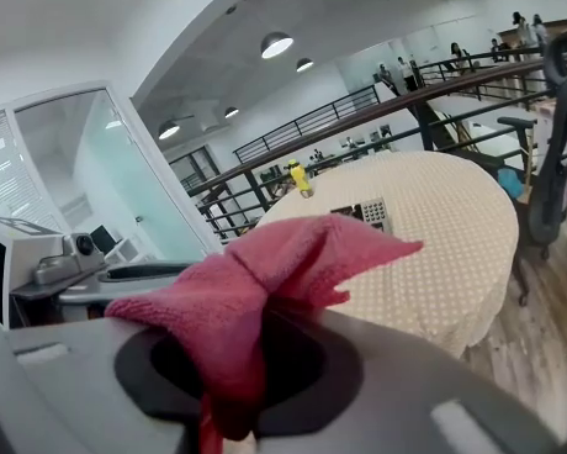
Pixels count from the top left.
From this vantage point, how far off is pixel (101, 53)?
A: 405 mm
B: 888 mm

B: 888 mm

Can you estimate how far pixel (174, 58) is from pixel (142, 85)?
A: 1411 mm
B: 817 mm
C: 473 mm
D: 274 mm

C: 473 mm

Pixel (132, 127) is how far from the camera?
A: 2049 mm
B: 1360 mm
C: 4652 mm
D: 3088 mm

B: 1360 mm

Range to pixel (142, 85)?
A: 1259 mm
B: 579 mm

A: 1259 mm

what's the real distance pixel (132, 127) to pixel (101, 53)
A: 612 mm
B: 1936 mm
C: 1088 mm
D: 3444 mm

C: 1088 mm

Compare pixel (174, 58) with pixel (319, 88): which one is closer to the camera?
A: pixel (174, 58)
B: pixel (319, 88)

A: pixel (174, 58)

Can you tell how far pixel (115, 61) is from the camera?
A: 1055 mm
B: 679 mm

A: 1055 mm

